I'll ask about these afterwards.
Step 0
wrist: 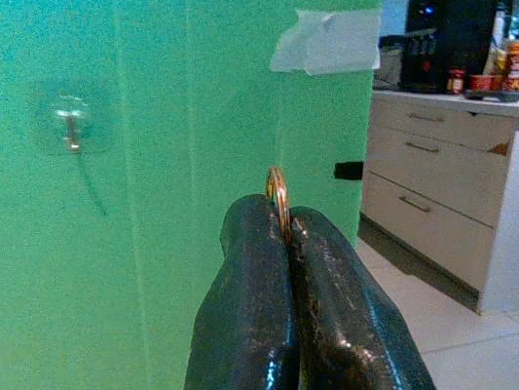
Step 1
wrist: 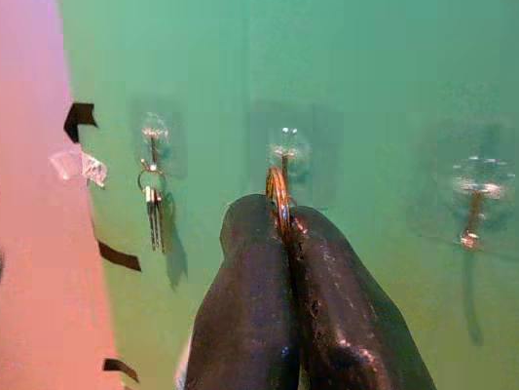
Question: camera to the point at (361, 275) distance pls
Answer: 6.8 centimetres

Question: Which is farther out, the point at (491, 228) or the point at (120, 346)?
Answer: the point at (120, 346)

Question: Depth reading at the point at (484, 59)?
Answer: 15.4 centimetres

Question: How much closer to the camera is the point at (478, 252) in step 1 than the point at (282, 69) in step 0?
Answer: 11.8 centimetres

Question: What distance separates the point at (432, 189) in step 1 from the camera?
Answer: 18.3 centimetres

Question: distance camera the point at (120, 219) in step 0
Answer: 31.3 centimetres

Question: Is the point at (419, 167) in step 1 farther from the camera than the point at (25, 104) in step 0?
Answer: no

